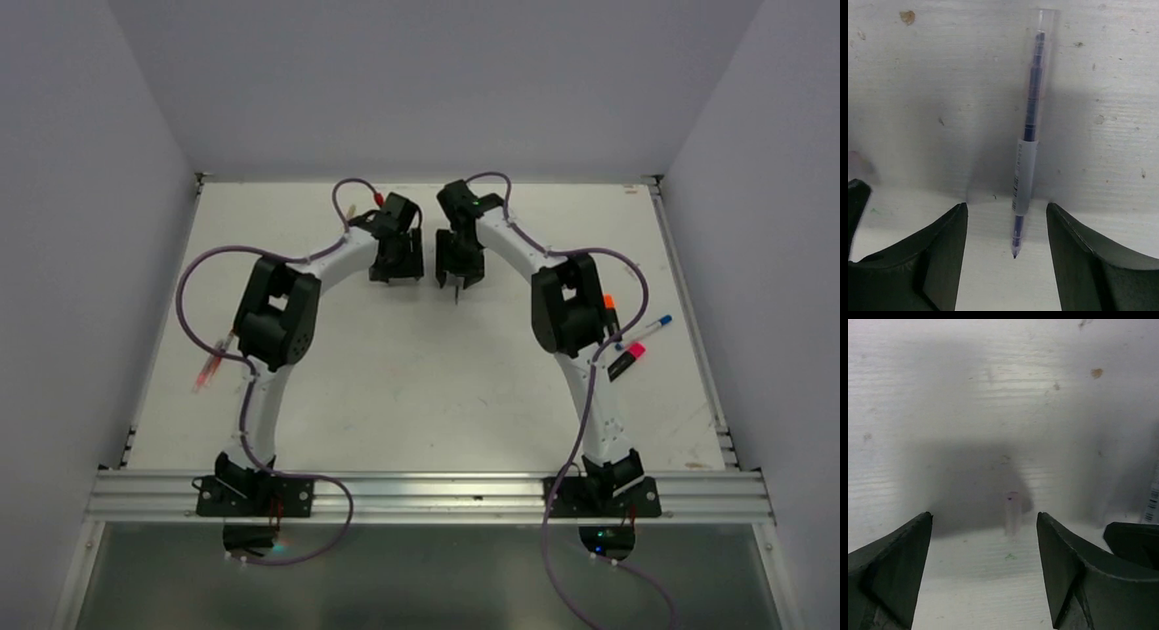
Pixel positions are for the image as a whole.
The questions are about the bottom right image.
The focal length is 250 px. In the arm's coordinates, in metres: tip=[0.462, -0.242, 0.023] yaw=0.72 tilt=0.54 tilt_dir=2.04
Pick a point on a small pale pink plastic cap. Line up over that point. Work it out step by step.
Small pale pink plastic cap: pixel (1012, 514)
Spot straight below the gripper: (986, 511)
Error right in the picture ≈ 0.016 m
Error up in the picture ≈ -0.003 m
Picture right, in the arm's axes = (cos(yaw), sin(yaw)) = (cos(0.72), sin(0.72)) = (0.752, 0.659)
Picture up, in the arm's axes = (-sin(yaw), cos(yaw)) = (-0.659, 0.752)
Move = error right * picture right + error up * picture up = 0.016 * (0.752, 0.659) + (-0.003) * (-0.659, 0.752) = (0.014, 0.008) m
Target = tip + move = (0.462, -0.242) + (0.014, 0.008) = (0.476, -0.234) m
Length of the move = sqrt(0.014^2 + 0.008^2) = 0.016 m
Lined up before moving (within 0.02 m)? 0.016 < 0.02, so yes
